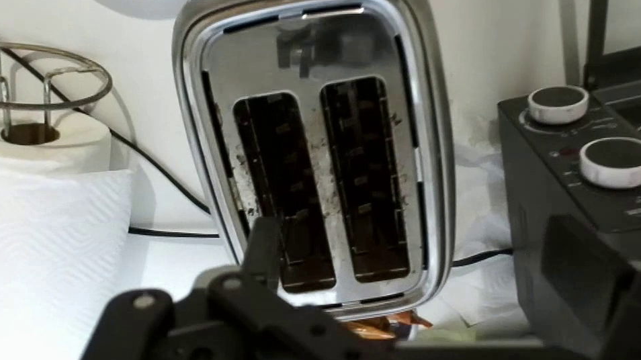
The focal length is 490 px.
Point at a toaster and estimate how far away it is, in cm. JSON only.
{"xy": [307, 51], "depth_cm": 25.6}
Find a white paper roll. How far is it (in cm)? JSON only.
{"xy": [38, 195], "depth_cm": 39.0}
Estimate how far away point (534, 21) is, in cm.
41.6
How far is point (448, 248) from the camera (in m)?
0.312
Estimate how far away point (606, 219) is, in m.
0.290
